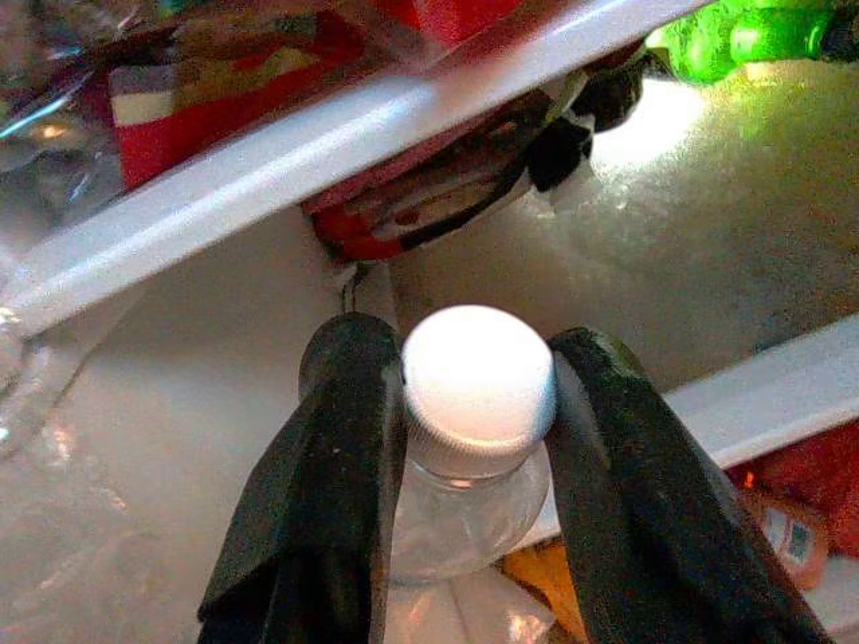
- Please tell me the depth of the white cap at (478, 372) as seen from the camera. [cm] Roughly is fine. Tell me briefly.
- Relative to the camera, the white cap at (478, 372) sits at a depth of 9 centimeters.
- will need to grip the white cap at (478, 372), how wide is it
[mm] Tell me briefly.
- The real width of the white cap at (478, 372) is roughly 24 millimeters.
